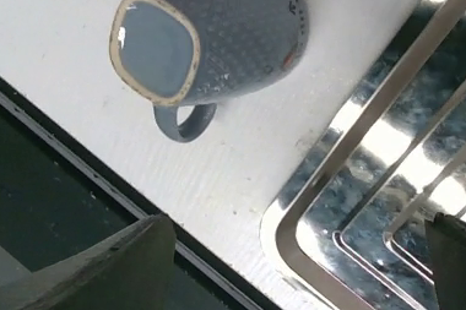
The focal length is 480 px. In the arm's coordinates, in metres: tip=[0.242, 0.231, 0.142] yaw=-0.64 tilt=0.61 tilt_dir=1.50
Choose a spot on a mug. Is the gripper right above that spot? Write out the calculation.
Mug: at (206, 34)
Spot straight below the gripper: (384, 120)
Error right in the image ≈ -0.055 m
Error up in the image ≈ 0.051 m
Image right, in the arm's axes = (cos(yaw), sin(yaw)) = (cos(-0.64), sin(-0.64)) = (0.802, -0.597)
Image up, in the arm's axes = (-sin(yaw), cos(yaw)) = (0.597, 0.802)
Move = error right · image right + error up · image up = -0.055 · (0.802, -0.597) + 0.051 · (0.597, 0.802) = (-0.014, 0.074) m
New position = tip + move = (0.242, 0.231) + (-0.014, 0.074) = (0.228, 0.305) m
Length of the move = √((-0.014)² + 0.074²) = 0.075 m
Lined up (within 0.02 m)? 0.075 ≥ 0.02, so no
